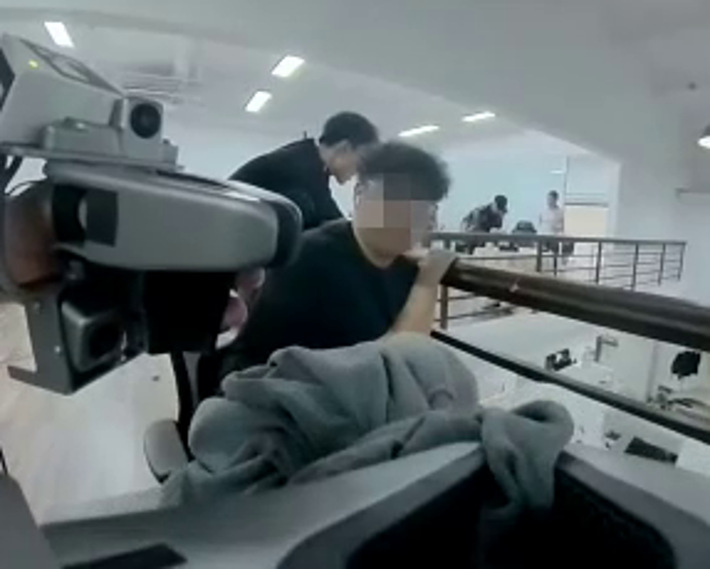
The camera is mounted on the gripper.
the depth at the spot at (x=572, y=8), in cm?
around 263.1cm
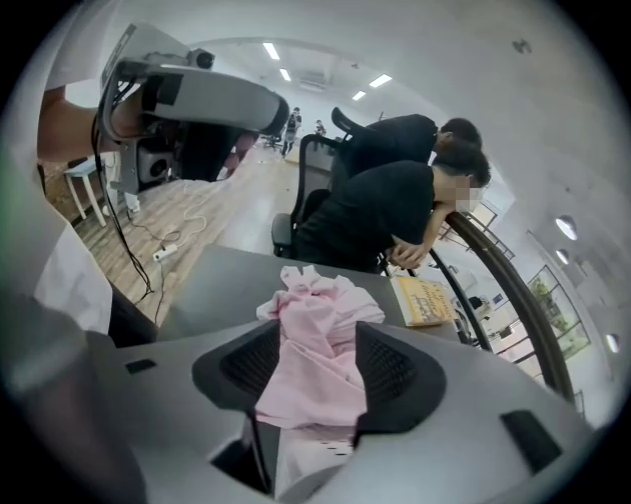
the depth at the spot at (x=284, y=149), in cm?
around 425.8cm
